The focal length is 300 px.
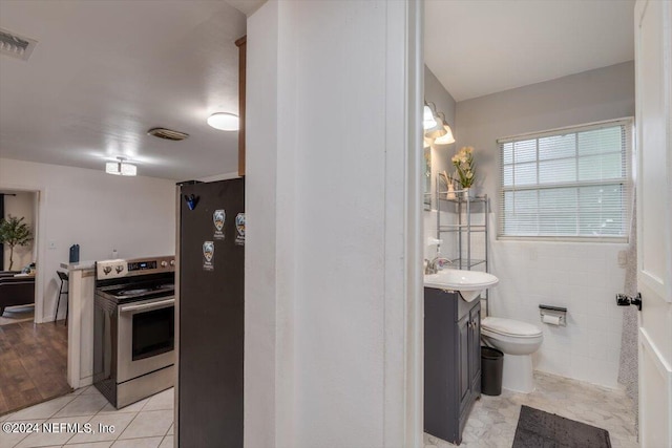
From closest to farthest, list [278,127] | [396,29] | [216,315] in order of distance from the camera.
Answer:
[396,29] < [278,127] < [216,315]

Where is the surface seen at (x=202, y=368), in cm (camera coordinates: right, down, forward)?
(-62, 67, 138)

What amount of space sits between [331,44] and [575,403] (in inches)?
116

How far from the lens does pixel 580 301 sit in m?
2.56

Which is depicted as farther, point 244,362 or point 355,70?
point 244,362

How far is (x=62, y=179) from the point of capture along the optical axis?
477 centimetres

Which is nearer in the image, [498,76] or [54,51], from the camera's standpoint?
[54,51]

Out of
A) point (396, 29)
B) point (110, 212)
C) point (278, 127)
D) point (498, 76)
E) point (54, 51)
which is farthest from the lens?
point (110, 212)

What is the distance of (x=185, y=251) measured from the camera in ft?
4.84

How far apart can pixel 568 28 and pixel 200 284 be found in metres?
2.88

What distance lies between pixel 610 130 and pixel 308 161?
9.60ft

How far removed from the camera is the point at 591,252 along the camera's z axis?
253 centimetres

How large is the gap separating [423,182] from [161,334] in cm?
259

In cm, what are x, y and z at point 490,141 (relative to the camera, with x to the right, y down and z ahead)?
(156, -84, 299)

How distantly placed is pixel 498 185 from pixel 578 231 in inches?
30.4

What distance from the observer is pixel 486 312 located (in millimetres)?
2840

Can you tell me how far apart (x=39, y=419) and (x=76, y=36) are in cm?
260

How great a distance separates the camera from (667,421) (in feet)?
2.65

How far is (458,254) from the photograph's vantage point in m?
2.99

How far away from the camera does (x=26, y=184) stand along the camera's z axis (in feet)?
14.5

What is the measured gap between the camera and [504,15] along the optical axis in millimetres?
1912

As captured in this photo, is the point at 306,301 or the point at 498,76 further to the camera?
the point at 498,76

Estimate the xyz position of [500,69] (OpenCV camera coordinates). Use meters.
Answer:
(1.43, -1.34, 2.58)
